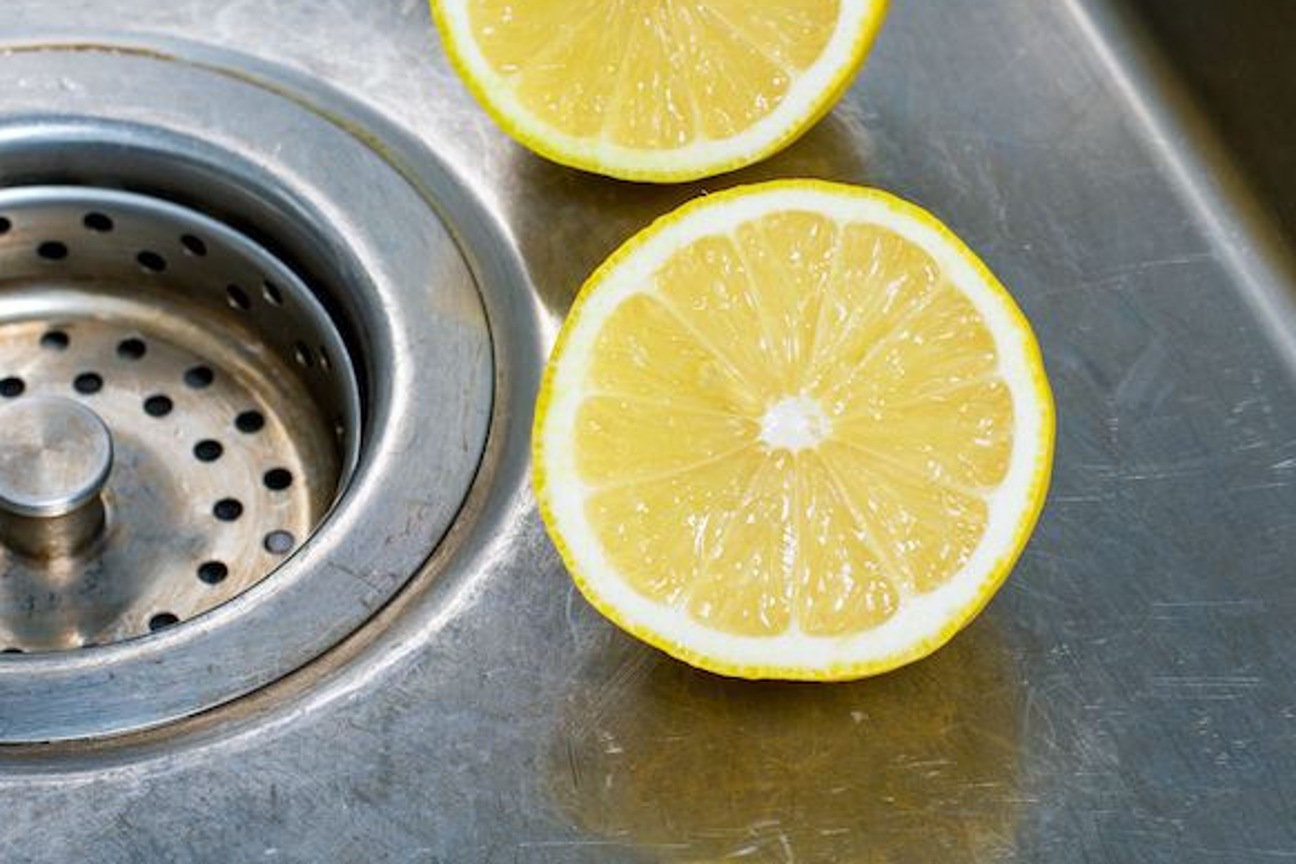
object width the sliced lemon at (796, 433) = 5.7 cm
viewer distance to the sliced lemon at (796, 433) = 42.3 cm
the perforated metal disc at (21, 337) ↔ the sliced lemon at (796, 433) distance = 12.3 cm
